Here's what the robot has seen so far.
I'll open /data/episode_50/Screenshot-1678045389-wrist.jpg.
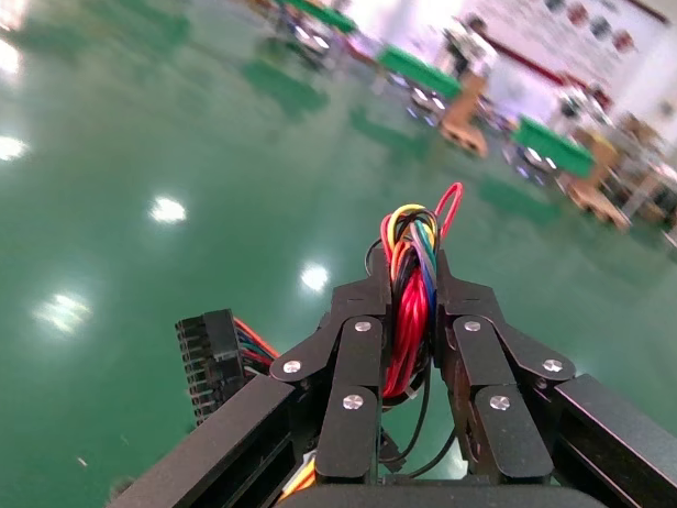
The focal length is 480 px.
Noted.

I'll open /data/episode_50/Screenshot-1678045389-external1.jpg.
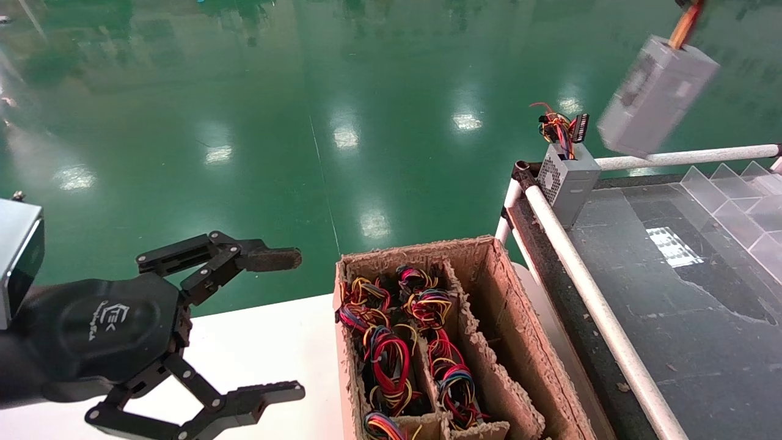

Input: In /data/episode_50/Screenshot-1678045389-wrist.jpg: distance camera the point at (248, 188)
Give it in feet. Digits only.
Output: 8.8
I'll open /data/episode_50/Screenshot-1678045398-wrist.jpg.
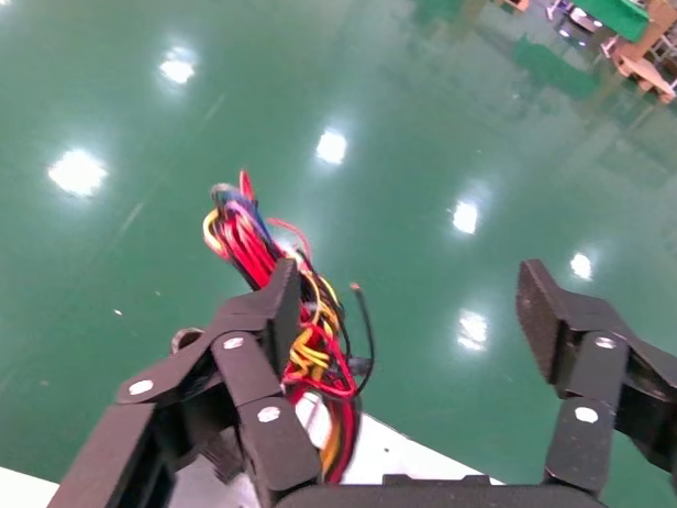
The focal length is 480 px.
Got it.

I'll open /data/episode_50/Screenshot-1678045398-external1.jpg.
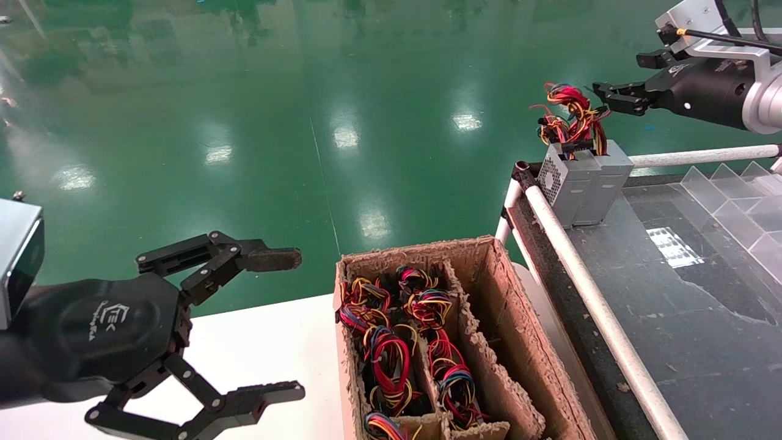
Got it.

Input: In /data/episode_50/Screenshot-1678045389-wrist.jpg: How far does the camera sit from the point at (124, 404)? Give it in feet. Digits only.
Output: 4.9
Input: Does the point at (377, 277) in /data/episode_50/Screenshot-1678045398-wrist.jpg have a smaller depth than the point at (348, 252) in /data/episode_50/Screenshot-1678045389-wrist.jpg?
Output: Yes.
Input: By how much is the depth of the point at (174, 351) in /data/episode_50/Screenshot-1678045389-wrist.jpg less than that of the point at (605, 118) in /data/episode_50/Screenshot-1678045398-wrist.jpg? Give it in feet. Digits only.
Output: 5.2
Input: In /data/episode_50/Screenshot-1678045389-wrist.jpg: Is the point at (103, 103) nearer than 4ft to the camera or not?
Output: No.
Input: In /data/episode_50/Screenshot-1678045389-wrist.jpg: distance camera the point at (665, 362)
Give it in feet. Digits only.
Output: 9.2
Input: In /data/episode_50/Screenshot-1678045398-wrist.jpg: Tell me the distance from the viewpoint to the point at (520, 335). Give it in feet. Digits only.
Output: 5.7
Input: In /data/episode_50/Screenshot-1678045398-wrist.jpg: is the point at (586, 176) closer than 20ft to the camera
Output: Yes.
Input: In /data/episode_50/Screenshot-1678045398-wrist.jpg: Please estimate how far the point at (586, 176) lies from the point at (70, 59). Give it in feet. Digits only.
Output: 8.4
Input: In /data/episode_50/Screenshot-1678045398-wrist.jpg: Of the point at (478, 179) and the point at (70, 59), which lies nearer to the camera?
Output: point at (70, 59)
